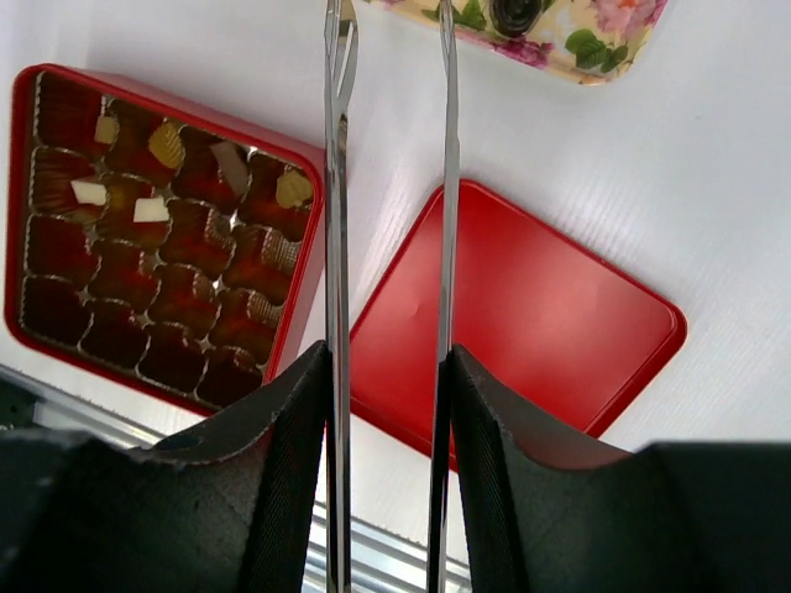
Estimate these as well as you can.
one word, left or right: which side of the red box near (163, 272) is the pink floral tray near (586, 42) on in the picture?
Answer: right
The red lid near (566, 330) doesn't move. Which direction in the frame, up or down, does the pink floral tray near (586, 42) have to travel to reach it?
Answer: down
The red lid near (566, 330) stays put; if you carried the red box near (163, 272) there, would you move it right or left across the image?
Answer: right
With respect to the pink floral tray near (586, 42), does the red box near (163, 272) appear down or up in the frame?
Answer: down
